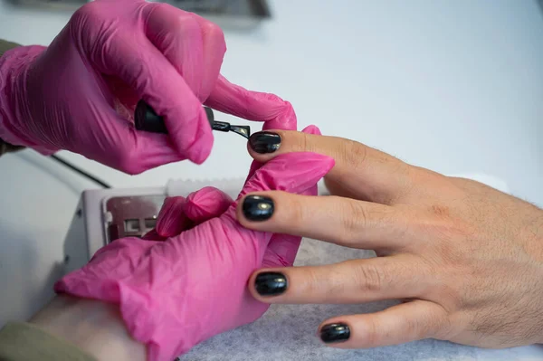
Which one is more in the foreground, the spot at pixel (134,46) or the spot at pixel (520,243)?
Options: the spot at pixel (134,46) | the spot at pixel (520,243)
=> the spot at pixel (134,46)
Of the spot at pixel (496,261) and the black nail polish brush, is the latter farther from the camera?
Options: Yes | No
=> No
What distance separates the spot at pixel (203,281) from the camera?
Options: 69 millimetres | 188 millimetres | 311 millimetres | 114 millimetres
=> 311 millimetres
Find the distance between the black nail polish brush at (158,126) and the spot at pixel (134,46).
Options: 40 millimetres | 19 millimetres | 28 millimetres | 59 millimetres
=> 40 millimetres
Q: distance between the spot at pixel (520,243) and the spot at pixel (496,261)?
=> 25 millimetres
